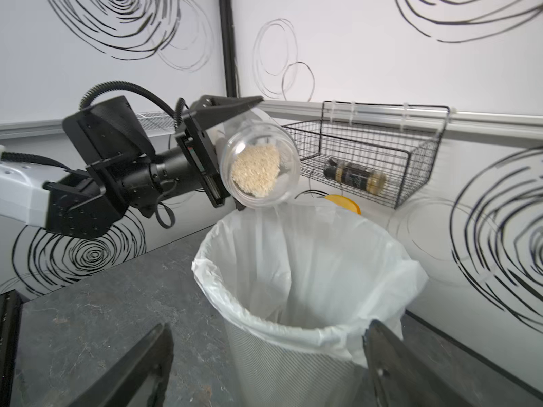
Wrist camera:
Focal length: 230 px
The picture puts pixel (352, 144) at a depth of 0.55 m.
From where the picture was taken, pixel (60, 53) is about 0.53 m away.
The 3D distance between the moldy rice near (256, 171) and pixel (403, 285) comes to 0.19 m.
